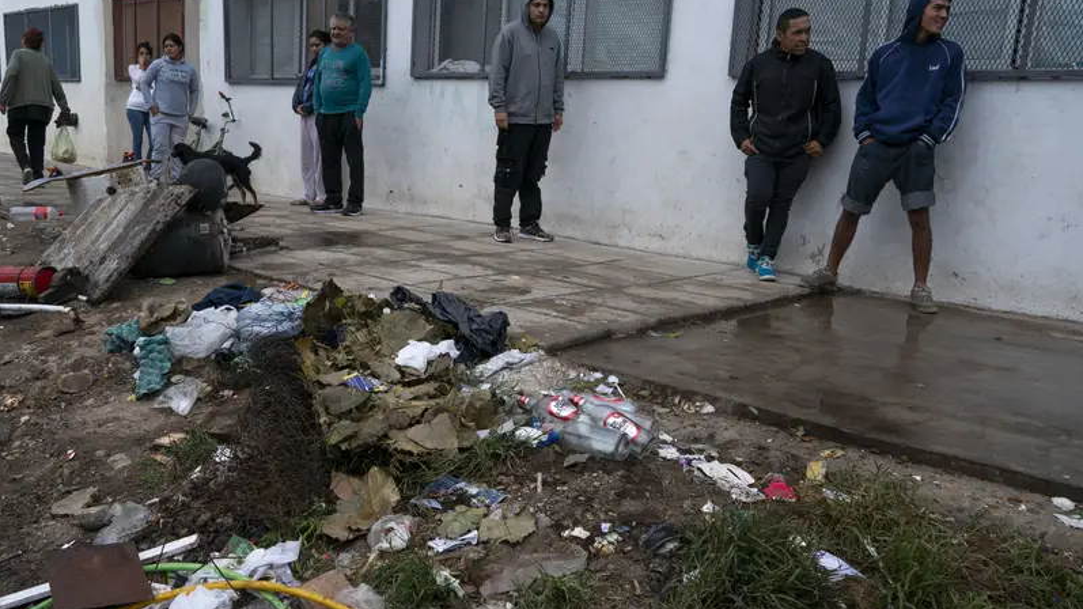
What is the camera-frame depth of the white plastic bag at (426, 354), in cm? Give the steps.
Opposite edges: (394, 357), (458, 356)
Actual size across the line of sight ≈ 25.8 cm
Size in pixels = √((458 − 394)² + (357 − 356)²) = 64 px
Focal length ≈ 910 px
Depth = focal length × actual size ÷ size in pixels = 910 × 25.8 ÷ 64 = 366.8 cm
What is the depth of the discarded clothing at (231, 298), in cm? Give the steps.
Opposite edges: (194, 304), (259, 299)
Actual size across the line of sight ≈ 32.1 cm
Size in pixels = √((259 − 194)² + (304 − 299)²) = 65 px
Depth = focal length × actual size ÷ size in pixels = 910 × 32.1 ÷ 65 = 449.4 cm
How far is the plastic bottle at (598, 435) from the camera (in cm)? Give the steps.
Opposite edges: (557, 428), (631, 447)
Actual size across the line of sight ≈ 24.8 cm
Size in pixels = √((631 − 557)² + (447 − 428)²) = 76 px
Depth = focal length × actual size ÷ size in pixels = 910 × 24.8 ÷ 76 = 296.9 cm
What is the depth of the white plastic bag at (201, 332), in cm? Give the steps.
Opposite edges: (168, 341), (237, 312)
Actual size across the line of sight ≈ 32.6 cm
Size in pixels = √((237 − 168)² + (341 − 312)²) = 75 px
Depth = focal length × actual size ÷ size in pixels = 910 × 32.6 ÷ 75 = 395.5 cm
